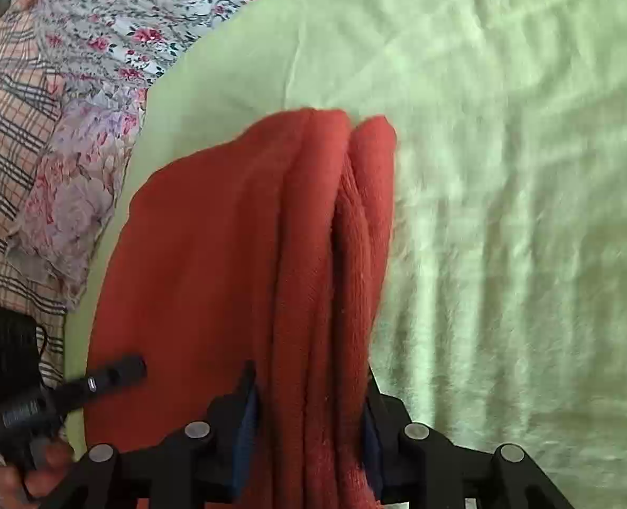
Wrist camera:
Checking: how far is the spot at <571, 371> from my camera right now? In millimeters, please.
About 78 mm
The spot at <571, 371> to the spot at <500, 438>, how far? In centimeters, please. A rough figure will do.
About 3 cm
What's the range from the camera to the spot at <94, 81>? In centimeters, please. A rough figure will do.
About 48 cm
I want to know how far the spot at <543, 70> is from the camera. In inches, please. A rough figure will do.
About 4 in
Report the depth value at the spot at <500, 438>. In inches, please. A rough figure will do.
About 3 in
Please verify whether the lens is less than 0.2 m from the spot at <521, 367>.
Yes
